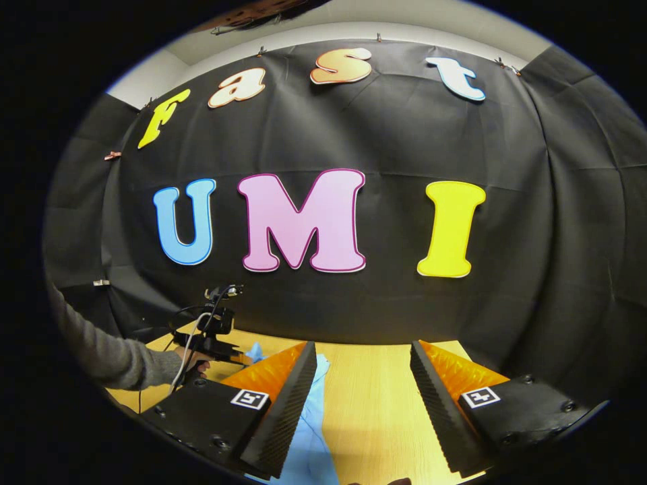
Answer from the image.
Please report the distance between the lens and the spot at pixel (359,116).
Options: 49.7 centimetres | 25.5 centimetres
49.7 centimetres
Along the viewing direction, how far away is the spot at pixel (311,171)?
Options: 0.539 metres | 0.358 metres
0.539 metres
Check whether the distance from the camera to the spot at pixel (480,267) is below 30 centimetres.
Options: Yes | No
No
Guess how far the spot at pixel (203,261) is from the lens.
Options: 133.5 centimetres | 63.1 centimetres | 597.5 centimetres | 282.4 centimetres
63.1 centimetres
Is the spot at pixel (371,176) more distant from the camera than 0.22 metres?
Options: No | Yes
Yes
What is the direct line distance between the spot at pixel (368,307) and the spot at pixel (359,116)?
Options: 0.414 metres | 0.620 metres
0.620 metres
